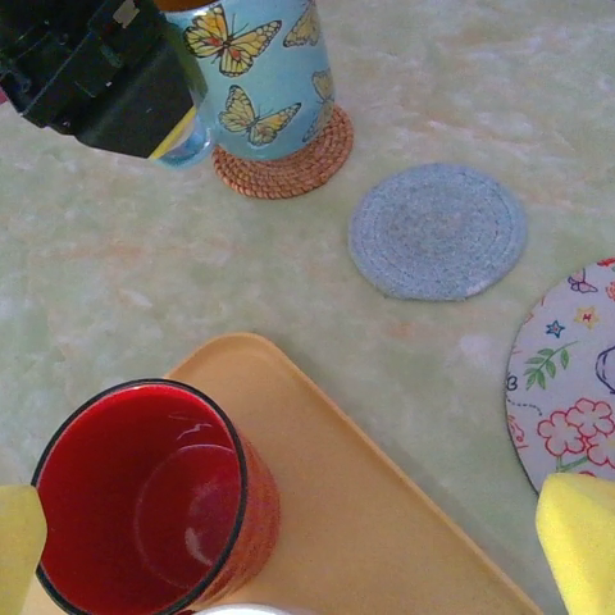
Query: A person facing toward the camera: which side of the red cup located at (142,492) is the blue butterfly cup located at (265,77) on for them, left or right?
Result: left
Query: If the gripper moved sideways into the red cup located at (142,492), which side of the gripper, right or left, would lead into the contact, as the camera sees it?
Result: left
